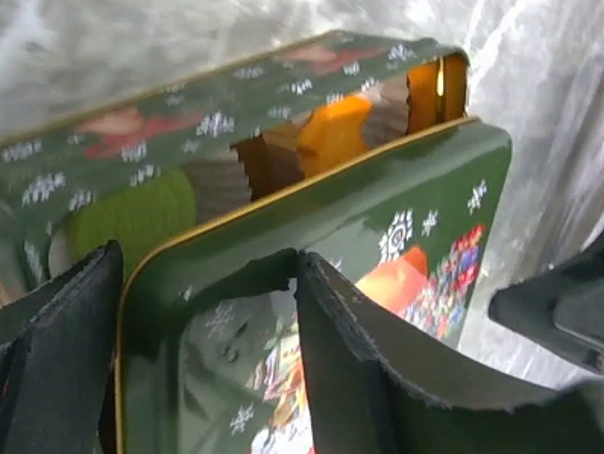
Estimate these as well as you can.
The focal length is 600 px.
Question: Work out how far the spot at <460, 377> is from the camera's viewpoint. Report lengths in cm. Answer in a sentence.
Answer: Relative to the camera, the spot at <460, 377> sits at a depth of 7.6 cm.

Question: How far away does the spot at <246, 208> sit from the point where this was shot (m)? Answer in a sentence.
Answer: The distance between the lens and the spot at <246, 208> is 0.153 m.

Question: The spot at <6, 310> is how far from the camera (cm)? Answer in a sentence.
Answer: Relative to the camera, the spot at <6, 310> sits at a depth of 9.6 cm.

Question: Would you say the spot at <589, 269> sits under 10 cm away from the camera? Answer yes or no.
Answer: No.

